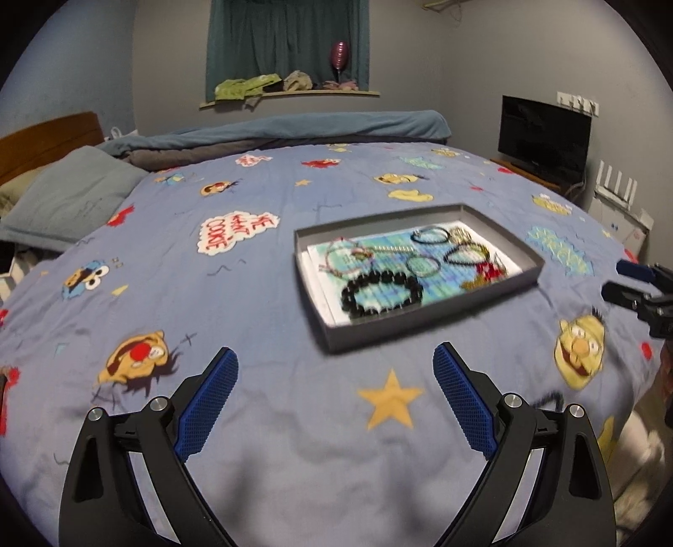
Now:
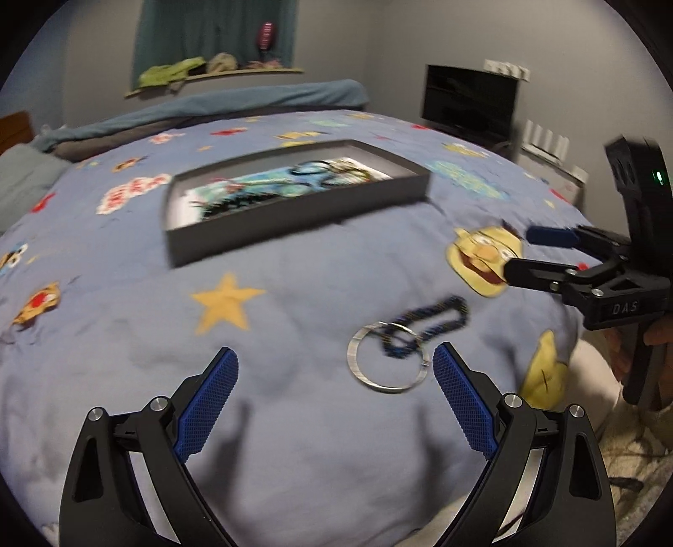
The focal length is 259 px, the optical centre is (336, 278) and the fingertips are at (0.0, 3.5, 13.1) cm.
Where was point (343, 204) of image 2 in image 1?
[479, 299]
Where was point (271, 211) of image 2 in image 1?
[425, 310]
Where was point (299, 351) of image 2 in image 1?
[450, 442]
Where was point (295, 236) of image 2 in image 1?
[441, 330]
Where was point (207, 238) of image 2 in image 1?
[368, 333]
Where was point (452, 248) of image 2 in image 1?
[557, 343]
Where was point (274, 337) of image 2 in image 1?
[432, 432]
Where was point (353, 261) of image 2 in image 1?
[490, 361]
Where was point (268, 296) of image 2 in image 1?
[426, 396]
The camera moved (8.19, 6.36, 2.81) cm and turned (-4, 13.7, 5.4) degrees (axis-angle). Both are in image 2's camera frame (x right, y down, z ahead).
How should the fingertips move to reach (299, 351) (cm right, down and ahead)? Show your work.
Same point in image 1: (450, 442)
Lens distortion: too large to triangulate
Estimated depth ≈ 15.4 cm
Right of the camera ≈ -2.3 cm
Down from the camera ≈ 4.5 cm
From the fingertips = (right, down, depth) - fingertips = (-2.3, 4.5, 15.4) - (0.0, 3.5, 13.1) = (-2.3, 1.0, 2.3) cm
Would the fingertips close on that exact spot? no
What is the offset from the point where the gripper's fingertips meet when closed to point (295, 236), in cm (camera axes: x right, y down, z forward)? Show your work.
Same point in image 1: (441, 330)
Lens distortion: too large to triangulate
Estimated depth ≈ 22.3 cm
Right of the camera = (x - centre x) * depth / focal length = (295 - 336) * 22.3 / 259 = -3.5 cm
Down from the camera = (y - centre y) * depth / focal length = (236 - 278) * 22.3 / 259 = -3.6 cm
From the fingertips = (right, down, depth) - fingertips = (-3.5, -3.6, 22.3) - (0.0, 3.5, 13.1) = (-3.5, -7.1, 9.2) cm
Would the fingertips close on that exact spot? no
